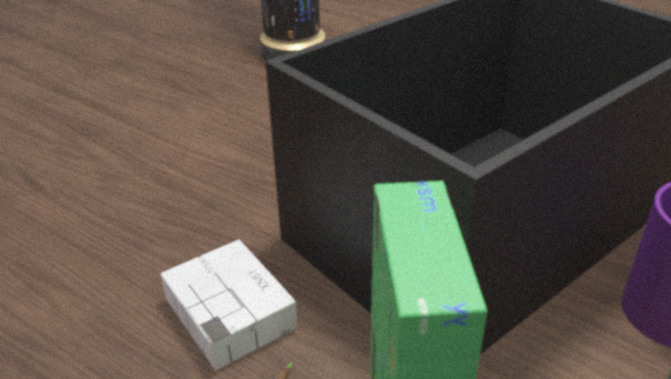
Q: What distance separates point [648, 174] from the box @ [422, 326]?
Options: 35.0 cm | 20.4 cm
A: 35.0 cm
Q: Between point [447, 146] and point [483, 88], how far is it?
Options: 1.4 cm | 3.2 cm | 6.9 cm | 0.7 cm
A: 6.9 cm
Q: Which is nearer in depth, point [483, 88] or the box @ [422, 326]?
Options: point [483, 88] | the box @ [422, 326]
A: the box @ [422, 326]
